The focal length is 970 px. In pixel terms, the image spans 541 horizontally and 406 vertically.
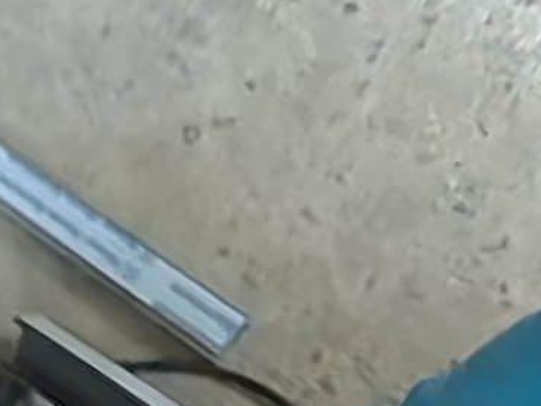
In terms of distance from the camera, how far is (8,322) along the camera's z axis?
2.985ft

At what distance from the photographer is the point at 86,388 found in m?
0.802

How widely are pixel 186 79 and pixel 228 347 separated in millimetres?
331

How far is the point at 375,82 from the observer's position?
1073 mm

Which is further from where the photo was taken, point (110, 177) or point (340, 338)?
point (110, 177)

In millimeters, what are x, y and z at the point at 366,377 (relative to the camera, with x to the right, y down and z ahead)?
(87, 158, 879)

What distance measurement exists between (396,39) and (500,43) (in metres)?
0.113

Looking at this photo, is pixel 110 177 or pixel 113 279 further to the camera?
pixel 110 177

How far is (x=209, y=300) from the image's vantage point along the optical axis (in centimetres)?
90.3

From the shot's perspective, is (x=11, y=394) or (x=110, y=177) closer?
(x=11, y=394)

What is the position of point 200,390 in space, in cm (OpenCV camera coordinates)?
(-6.3, 17.0, 86.8)

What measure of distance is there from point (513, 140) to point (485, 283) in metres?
0.179

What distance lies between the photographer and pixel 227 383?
0.875 m

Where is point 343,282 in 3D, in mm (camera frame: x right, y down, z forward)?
(69, 76, 932)

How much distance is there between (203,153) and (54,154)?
0.521 ft

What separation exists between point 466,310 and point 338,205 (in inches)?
6.64

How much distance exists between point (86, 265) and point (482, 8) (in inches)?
21.17

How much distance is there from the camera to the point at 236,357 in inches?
35.24

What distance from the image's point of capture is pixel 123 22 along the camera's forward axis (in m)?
1.129

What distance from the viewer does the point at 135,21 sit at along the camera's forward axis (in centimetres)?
112.8

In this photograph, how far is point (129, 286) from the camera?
91.1 cm
